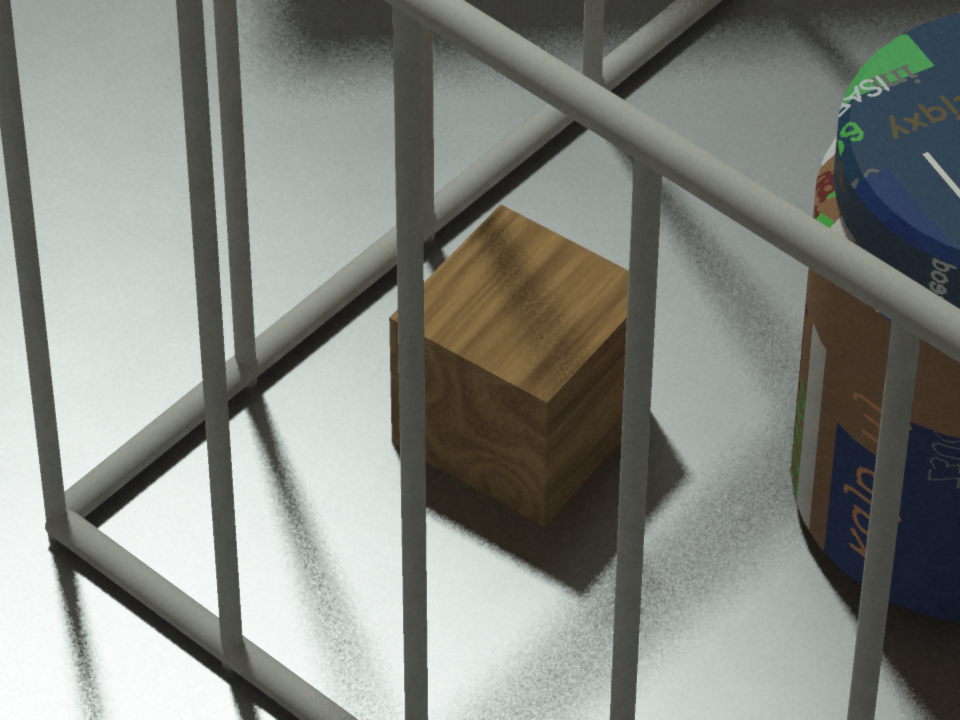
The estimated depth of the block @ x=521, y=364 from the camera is 81.0 cm.
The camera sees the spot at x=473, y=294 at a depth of 82.1 cm.
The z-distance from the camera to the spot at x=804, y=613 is 81.7 cm.
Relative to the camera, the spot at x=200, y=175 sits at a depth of 70.6 cm.
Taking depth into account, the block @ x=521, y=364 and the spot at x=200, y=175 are 12.1 cm apart.
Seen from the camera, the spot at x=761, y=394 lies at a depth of 85.4 cm.
